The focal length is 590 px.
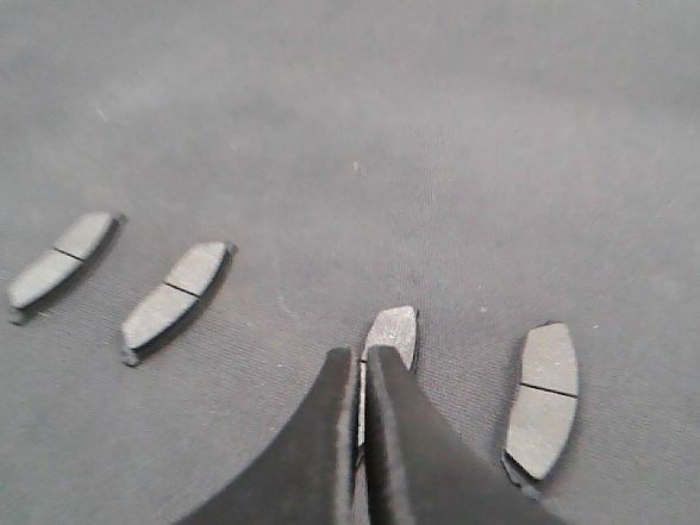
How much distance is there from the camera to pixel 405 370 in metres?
0.114

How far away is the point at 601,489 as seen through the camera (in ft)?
1.060

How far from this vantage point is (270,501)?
2.76 inches

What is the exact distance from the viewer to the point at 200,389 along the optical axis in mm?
393

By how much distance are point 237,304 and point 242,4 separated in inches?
18.18

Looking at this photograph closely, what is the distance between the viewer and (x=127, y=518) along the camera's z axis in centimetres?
34.8

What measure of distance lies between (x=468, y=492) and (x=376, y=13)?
0.686m

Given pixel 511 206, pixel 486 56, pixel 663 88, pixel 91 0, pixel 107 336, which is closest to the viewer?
pixel 107 336

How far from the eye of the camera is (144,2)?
0.759 m

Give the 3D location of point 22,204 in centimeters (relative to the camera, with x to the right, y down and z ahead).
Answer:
(-29.3, -5.2, 53.4)

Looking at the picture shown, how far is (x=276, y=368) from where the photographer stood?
39.6 cm

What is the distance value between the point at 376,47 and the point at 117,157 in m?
0.292

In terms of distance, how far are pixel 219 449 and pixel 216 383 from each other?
0.147 feet

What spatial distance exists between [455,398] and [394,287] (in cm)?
9.4

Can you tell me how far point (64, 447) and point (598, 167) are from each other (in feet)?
1.444

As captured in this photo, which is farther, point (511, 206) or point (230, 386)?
point (511, 206)

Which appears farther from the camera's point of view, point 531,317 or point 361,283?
point 361,283

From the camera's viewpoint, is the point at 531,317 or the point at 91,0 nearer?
the point at 531,317

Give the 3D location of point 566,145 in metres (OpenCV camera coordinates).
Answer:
(0.185, -0.100, 0.500)

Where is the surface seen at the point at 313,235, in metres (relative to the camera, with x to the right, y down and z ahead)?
(-0.029, -0.022, 0.467)

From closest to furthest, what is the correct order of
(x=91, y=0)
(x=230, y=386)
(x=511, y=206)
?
(x=230, y=386)
(x=511, y=206)
(x=91, y=0)

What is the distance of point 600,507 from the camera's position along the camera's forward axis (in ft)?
1.043

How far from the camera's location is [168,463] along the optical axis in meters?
0.365
